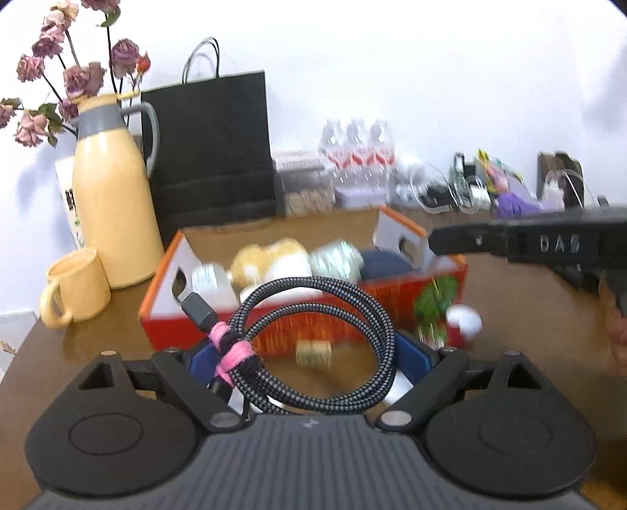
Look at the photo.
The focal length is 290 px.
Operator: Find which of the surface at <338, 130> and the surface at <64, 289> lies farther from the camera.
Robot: the surface at <338, 130>
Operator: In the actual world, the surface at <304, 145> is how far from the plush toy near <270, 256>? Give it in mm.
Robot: 411 mm
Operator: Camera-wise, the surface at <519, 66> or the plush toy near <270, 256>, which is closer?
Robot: the plush toy near <270, 256>
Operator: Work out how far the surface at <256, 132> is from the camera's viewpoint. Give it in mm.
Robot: 512 mm
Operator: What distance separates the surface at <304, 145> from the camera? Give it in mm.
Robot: 663 mm
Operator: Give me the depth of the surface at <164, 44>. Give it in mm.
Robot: 462 mm
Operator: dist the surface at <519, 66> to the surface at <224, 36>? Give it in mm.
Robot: 1006 mm
